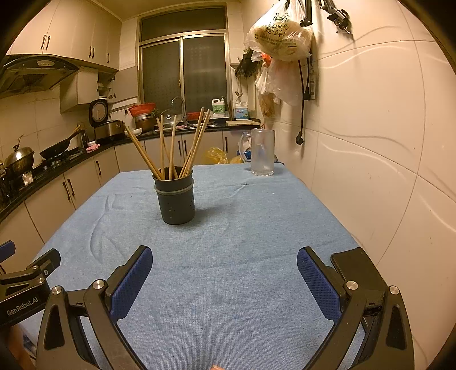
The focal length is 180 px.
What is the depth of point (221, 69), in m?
1.72
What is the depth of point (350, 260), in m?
0.22
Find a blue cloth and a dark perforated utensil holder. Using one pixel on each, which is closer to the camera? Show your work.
Blue cloth: at (225, 296), depth: about 20.1 cm
Dark perforated utensil holder: at (176, 201), depth: about 32.2 cm
Comparison: 20.1 < 32.2
Closer: blue cloth
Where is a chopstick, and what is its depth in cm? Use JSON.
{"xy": [148, 162], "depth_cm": 31.6}
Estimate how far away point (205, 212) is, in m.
0.39
